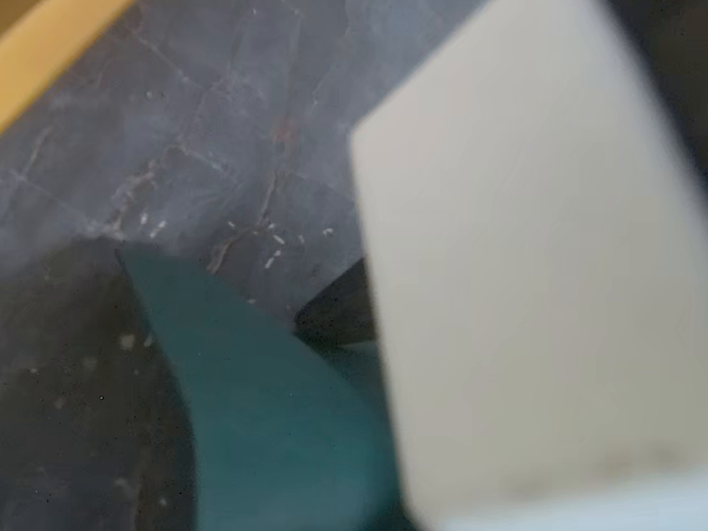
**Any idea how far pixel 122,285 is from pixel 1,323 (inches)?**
About 1.0 inches.

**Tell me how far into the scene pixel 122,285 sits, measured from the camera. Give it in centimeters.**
Maybe 12.2 centimeters.

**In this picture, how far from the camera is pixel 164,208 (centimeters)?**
Around 13.0 centimeters.

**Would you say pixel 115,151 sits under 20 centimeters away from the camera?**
yes

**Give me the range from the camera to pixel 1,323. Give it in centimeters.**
Its depth is about 10.5 centimeters.

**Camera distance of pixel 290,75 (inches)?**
Depth: 6.2 inches.

